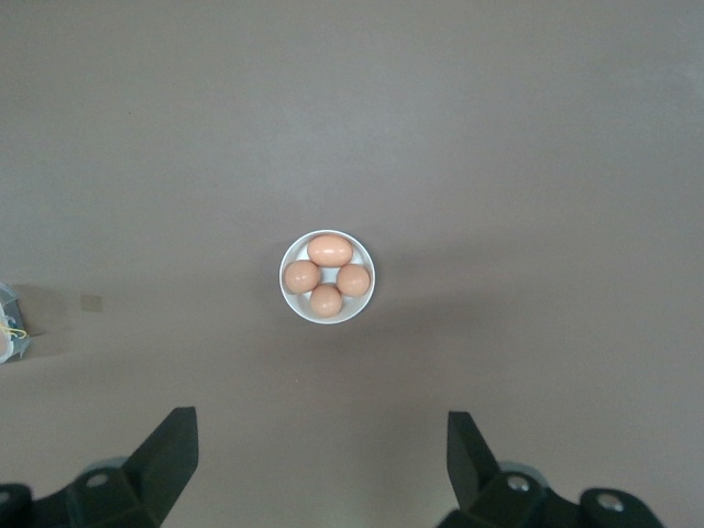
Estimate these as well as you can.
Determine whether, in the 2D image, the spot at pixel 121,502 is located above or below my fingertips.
below

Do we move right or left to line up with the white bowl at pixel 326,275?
left

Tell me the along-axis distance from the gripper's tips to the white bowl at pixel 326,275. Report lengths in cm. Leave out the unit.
38.8

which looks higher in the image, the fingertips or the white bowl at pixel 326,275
the white bowl at pixel 326,275

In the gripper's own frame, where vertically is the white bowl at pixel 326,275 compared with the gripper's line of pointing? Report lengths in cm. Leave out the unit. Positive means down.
-0.2

